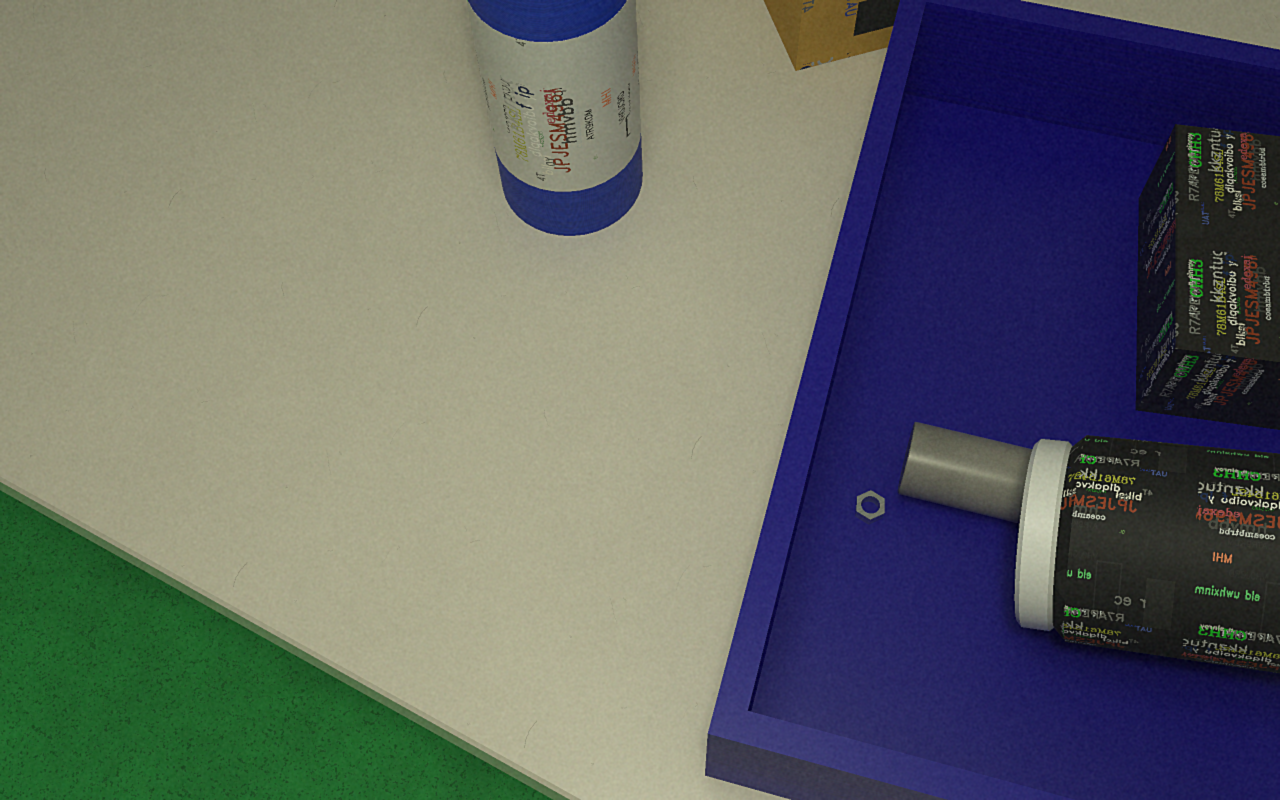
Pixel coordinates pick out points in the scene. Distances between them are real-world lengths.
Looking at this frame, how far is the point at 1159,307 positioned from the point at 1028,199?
0.348 ft

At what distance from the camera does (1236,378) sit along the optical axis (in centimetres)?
64.2

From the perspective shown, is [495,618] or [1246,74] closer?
[495,618]

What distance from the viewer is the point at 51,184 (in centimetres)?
76.6

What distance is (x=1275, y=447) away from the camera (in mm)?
673

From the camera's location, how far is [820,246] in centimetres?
73.5

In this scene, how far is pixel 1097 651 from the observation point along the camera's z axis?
63.0 centimetres

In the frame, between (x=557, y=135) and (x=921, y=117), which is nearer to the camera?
(x=557, y=135)

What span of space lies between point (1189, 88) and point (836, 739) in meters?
0.39

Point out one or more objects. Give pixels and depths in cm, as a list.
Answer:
- jar (1153,549): 53.8 cm

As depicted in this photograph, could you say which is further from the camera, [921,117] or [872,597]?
[921,117]

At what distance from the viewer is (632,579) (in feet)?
2.15

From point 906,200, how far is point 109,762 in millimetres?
1021

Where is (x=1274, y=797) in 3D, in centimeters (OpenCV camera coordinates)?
(27.0, 16.9, 59.9)

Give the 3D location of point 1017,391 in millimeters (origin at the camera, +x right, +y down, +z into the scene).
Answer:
(185, -4, 690)

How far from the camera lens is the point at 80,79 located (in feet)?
2.62

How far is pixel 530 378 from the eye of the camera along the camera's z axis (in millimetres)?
704

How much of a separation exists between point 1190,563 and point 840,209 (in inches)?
11.26
